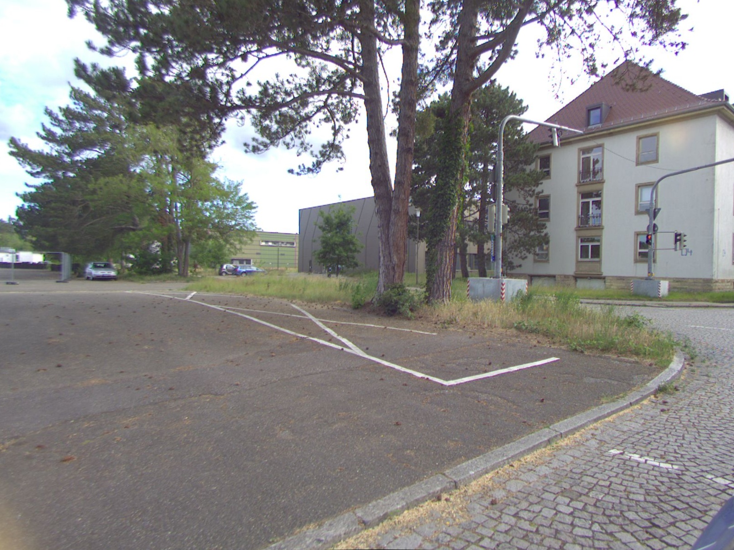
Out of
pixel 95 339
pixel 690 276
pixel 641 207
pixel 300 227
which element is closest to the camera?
pixel 95 339

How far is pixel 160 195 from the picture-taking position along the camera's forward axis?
34.9 meters

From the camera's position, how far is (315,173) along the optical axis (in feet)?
57.1

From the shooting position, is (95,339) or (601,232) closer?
(95,339)

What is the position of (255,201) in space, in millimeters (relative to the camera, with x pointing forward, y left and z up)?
(39902, 9685, 6133)

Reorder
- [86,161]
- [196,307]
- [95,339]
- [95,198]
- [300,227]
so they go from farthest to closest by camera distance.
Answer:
[300,227], [86,161], [95,198], [196,307], [95,339]

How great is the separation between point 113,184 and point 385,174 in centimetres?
2879

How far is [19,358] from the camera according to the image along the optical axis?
630 cm

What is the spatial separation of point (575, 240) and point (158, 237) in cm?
3574

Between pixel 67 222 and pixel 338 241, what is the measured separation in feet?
71.6

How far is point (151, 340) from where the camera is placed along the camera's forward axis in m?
7.59

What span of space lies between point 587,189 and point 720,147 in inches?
349

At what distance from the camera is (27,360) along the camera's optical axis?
241 inches

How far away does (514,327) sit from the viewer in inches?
367

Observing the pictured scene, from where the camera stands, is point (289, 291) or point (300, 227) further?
point (300, 227)

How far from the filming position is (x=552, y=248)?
127 ft

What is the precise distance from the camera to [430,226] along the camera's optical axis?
495 inches

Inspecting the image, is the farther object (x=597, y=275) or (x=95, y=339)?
(x=597, y=275)

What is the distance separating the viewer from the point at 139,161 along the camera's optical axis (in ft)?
113

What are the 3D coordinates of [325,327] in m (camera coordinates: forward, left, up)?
(9.69, 0.87, -1.06)

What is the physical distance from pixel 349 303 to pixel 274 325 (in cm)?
398

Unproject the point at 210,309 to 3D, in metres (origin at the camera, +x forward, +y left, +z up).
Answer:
(11.80, 3.99, -0.85)

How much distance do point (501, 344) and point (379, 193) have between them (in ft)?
19.7
